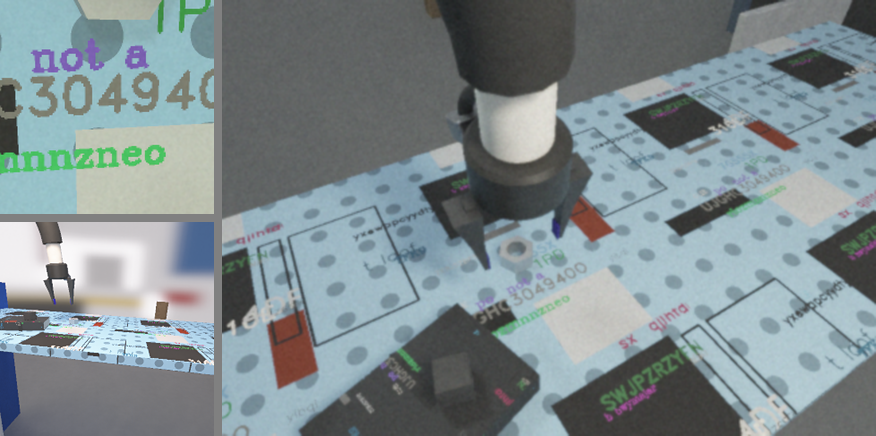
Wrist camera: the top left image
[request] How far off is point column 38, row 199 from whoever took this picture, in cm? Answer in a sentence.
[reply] The range from the camera to point column 38, row 199 is 20.8 centimeters.
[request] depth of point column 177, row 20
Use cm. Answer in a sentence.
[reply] The camera is separated from point column 177, row 20 by 19.7 centimeters.
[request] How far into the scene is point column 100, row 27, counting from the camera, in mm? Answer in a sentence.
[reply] Looking through the camera, point column 100, row 27 is about 192 millimeters away.
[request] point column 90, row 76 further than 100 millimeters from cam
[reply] yes
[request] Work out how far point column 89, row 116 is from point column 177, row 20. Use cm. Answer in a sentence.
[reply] A string stretched from point column 89, row 116 to point column 177, row 20 would measure 5.3 centimeters.
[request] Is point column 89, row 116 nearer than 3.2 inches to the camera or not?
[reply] no
